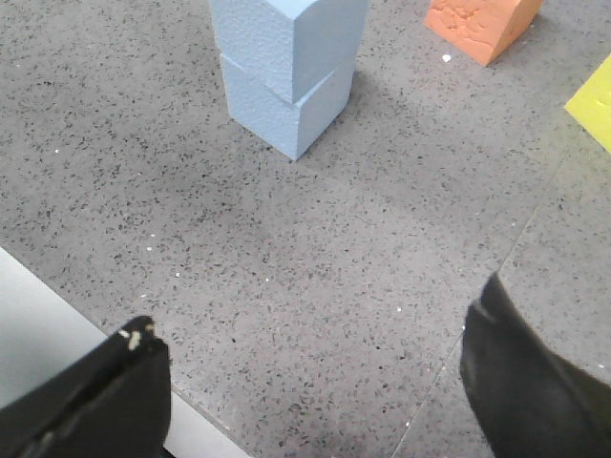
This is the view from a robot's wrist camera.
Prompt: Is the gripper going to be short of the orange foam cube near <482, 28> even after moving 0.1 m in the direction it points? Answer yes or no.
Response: yes

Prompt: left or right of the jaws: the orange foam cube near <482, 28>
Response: right

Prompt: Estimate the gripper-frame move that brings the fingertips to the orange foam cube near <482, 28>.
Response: right 0.122 m, then up 0.079 m, then forward 0.263 m

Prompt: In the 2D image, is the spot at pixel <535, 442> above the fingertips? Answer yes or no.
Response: no

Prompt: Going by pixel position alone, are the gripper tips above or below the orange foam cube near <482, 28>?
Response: below

